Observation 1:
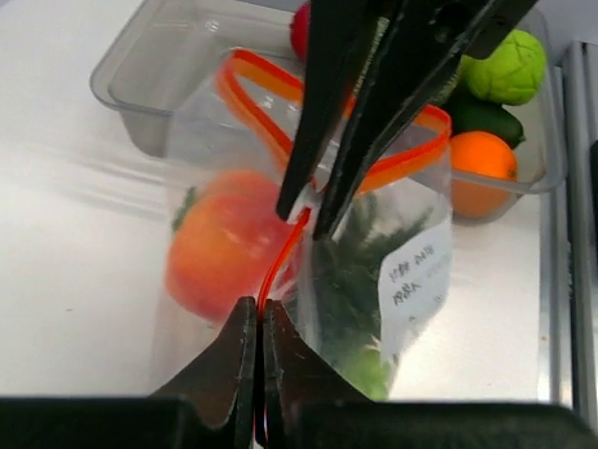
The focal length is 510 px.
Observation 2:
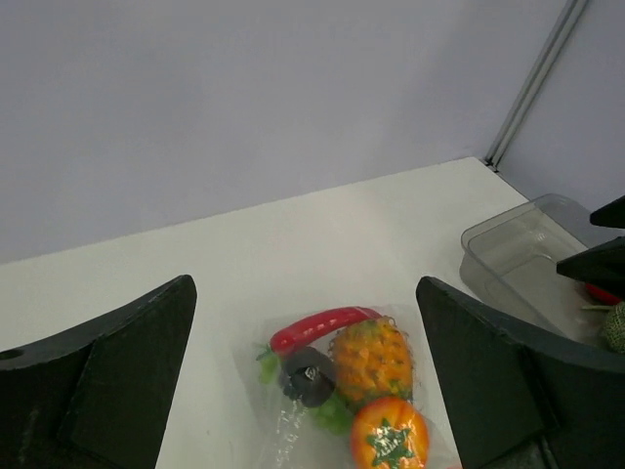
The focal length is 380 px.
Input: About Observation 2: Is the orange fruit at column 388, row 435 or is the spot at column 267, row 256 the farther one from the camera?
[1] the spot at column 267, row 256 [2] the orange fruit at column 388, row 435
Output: 1
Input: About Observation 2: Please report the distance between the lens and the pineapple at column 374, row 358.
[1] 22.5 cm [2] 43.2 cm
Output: 2
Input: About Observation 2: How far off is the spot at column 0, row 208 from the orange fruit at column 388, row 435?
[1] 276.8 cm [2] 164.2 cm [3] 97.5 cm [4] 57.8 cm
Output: 4
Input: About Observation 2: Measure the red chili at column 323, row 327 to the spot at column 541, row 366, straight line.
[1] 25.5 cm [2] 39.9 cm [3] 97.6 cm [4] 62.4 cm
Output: 2
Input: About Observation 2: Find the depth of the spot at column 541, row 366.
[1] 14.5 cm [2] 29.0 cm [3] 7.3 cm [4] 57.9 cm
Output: 3
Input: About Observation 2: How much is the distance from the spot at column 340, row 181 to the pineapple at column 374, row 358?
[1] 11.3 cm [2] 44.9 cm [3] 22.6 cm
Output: 2
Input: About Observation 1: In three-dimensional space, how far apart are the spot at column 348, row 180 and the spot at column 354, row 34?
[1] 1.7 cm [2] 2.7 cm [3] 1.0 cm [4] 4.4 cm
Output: 4
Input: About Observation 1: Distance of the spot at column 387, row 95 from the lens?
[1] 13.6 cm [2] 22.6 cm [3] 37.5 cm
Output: 1
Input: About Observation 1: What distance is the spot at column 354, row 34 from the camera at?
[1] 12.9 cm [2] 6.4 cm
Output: 1
